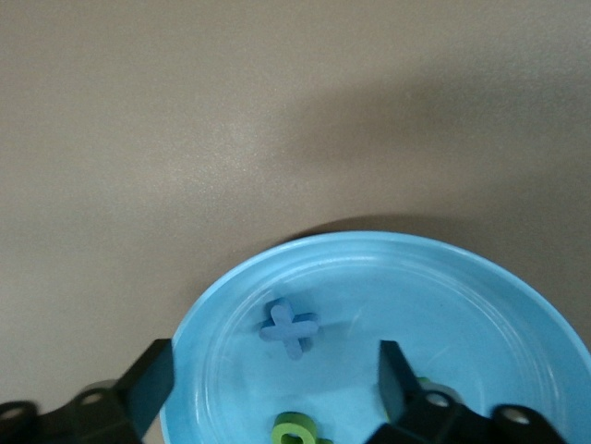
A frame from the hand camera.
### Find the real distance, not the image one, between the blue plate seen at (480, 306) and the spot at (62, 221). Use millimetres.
That's roughly 215 mm.

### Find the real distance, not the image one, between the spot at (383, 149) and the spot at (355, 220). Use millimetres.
That's roughly 34 mm.

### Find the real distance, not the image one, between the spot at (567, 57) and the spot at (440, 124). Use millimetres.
That's roughly 52 mm.

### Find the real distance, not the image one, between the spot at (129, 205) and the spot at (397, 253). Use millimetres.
That's roughly 135 mm.

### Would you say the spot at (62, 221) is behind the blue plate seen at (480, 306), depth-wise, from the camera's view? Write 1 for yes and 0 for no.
1

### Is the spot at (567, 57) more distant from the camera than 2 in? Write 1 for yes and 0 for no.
1

